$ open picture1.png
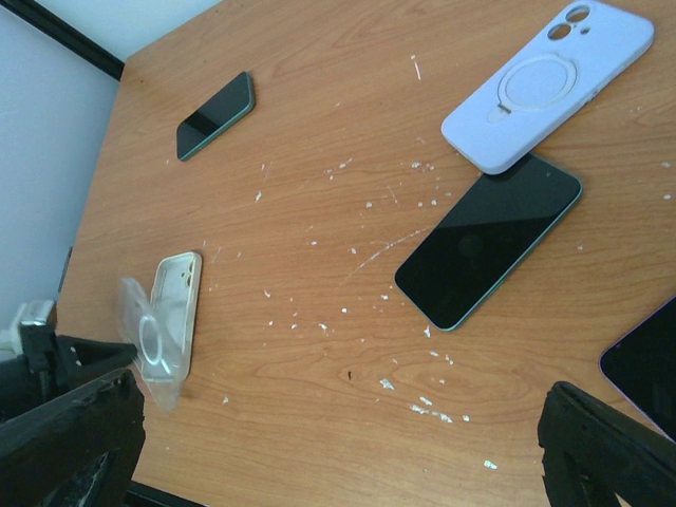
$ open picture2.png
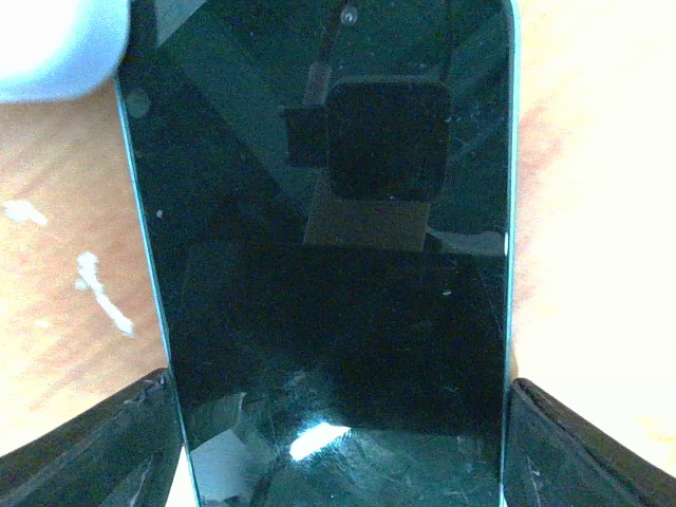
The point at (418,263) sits 77 mm from the camera.
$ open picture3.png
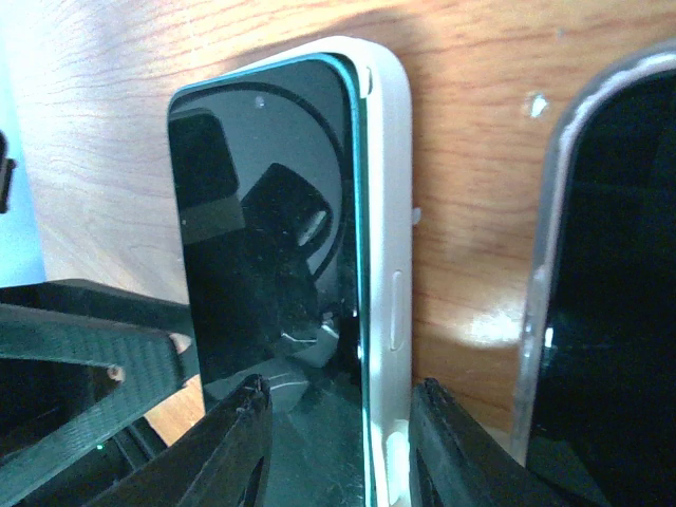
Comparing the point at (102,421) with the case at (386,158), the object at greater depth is the point at (102,421).
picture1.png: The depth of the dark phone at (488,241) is 311 mm.
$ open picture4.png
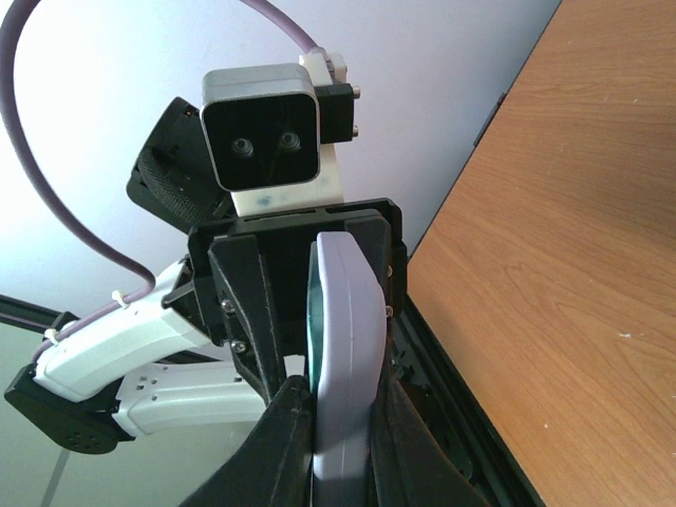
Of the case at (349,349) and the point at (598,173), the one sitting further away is the point at (598,173).
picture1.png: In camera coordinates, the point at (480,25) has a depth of 384 mm.
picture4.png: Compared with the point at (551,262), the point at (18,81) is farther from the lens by 144 mm.
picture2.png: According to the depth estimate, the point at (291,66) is 70 mm from the camera.
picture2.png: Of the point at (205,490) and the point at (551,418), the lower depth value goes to the point at (551,418).
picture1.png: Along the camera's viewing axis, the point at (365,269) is 372 mm out.
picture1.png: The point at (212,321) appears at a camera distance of 458 mm.
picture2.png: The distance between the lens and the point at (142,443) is 71 mm.
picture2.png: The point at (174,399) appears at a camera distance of 87 mm.
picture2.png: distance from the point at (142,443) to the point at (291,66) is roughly 70 mm
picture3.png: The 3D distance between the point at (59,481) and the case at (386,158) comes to 323 mm.
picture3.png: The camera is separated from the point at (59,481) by 273 mm.
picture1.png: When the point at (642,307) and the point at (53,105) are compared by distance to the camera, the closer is the point at (642,307).
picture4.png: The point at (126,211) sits 617 mm from the camera.
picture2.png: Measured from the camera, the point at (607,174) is 84 mm away.
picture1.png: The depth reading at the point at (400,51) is 429 mm.
